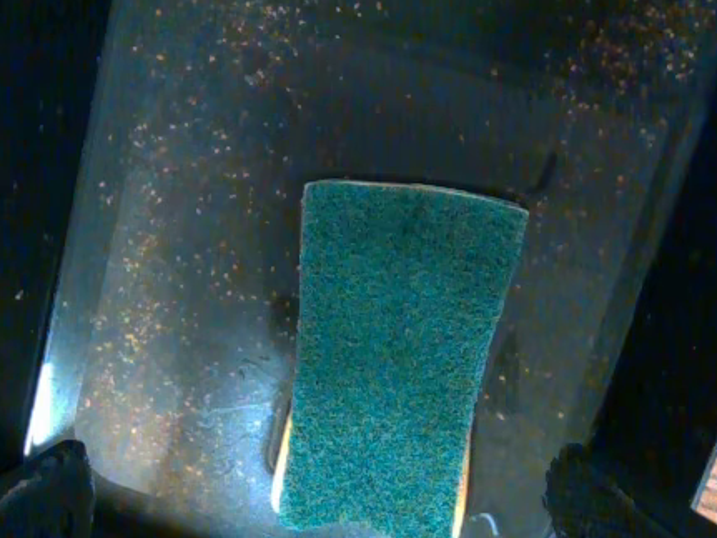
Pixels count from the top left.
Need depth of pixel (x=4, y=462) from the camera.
About 0.167m.
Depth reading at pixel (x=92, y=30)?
Roughly 0.153m.
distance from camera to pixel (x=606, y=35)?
0.151m or so.
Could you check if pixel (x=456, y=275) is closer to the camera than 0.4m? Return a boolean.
True
